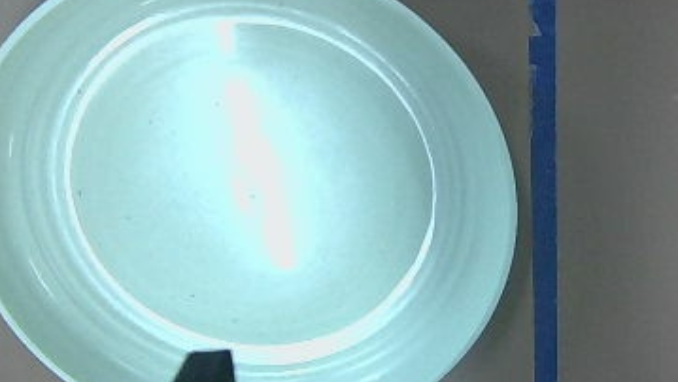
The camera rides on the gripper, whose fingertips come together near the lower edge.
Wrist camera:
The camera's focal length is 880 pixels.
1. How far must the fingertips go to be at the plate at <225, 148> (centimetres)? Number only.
19.2
